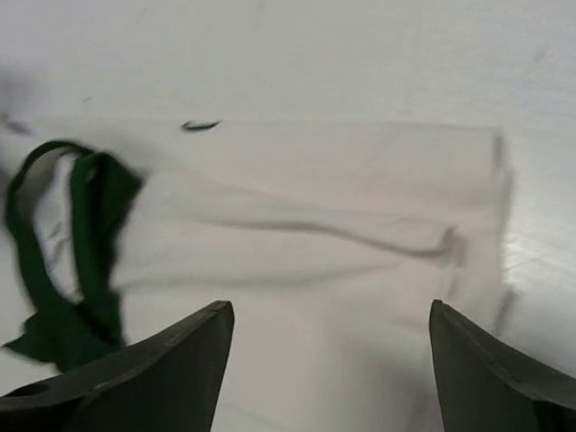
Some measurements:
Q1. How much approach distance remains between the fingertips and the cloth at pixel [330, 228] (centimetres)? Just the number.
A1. 10.5

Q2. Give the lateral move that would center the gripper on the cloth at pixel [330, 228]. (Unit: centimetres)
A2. 0.6 to the left

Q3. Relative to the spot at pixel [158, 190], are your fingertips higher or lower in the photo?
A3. lower

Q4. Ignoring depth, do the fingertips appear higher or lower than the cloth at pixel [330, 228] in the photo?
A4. lower

